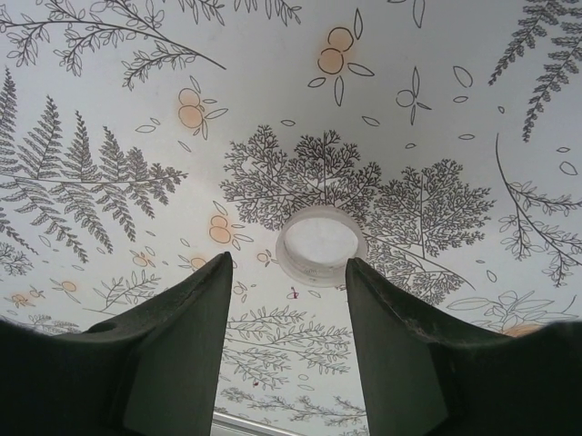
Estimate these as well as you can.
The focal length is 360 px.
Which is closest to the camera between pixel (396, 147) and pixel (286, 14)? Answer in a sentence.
Depth-wise, of pixel (396, 147) and pixel (286, 14), the nearer is pixel (286, 14).

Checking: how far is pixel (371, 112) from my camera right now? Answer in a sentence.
The camera is separated from pixel (371, 112) by 14.0 centimeters.

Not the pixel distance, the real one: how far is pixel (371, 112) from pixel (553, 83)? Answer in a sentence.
The actual distance between pixel (371, 112) and pixel (553, 83) is close to 6.4 centimeters.

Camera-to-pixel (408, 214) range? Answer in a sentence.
Seen from the camera, pixel (408, 214) lies at a depth of 16.2 centimeters.

